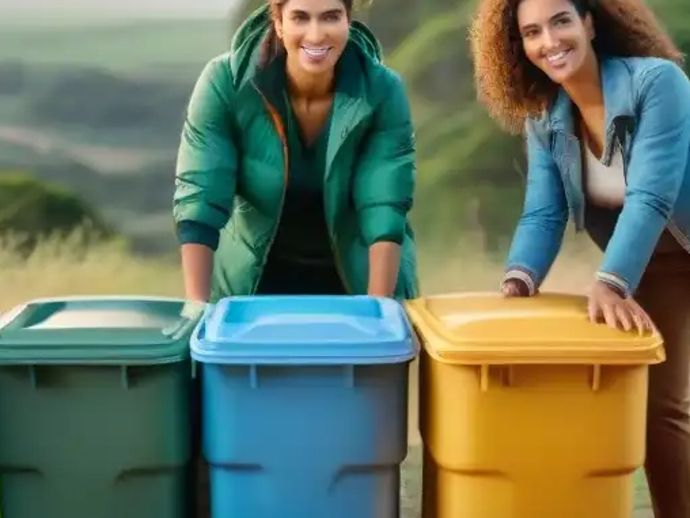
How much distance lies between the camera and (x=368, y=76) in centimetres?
448

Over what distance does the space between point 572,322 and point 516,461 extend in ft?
1.15

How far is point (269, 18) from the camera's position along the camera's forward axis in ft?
14.9

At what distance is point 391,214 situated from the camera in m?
4.46

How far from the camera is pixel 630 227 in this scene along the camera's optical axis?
12.2ft

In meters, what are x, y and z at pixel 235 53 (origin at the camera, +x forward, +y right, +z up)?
(4.50, -0.32, 0.61)

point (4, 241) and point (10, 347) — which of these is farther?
point (4, 241)

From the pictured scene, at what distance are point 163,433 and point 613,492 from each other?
1071 millimetres

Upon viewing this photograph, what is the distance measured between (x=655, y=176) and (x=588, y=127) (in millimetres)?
346

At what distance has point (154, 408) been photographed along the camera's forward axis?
3.67m

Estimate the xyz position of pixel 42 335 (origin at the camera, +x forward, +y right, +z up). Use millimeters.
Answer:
(3666, -731, -185)

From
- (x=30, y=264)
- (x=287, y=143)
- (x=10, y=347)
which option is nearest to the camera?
(x=10, y=347)

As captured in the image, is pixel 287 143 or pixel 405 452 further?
pixel 287 143

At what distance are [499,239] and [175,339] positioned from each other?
1080cm

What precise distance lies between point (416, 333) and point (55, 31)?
1379 cm

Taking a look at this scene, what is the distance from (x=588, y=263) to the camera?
1210cm

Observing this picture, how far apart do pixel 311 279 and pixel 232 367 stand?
109 centimetres

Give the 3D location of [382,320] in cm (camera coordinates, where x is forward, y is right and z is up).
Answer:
(378, 9, -15)

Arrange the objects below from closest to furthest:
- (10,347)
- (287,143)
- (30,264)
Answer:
(10,347)
(287,143)
(30,264)

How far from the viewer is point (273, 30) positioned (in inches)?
178

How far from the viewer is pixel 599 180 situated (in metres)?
4.00

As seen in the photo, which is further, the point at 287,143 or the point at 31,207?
the point at 31,207

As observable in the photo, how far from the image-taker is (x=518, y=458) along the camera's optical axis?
11.9ft
